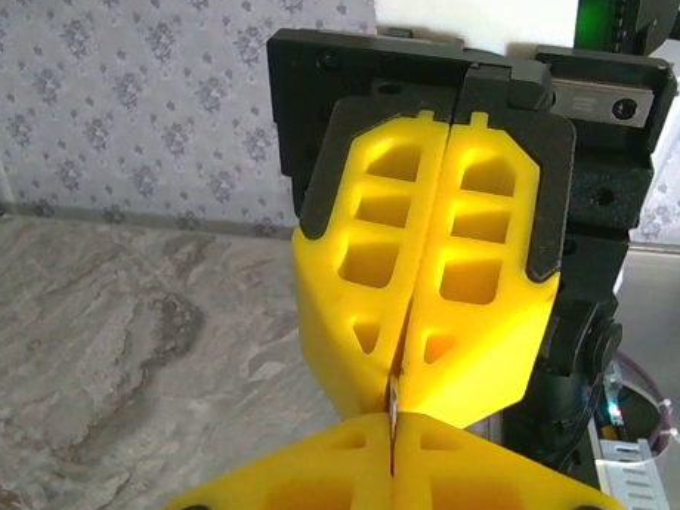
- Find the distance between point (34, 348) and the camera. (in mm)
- Around 582 mm.
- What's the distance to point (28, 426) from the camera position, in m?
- Around 0.498 m.
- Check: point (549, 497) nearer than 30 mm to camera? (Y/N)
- N.
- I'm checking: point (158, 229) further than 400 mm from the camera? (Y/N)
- Y.
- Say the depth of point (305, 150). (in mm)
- Around 163 mm.
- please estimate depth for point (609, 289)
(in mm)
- Around 161 mm.
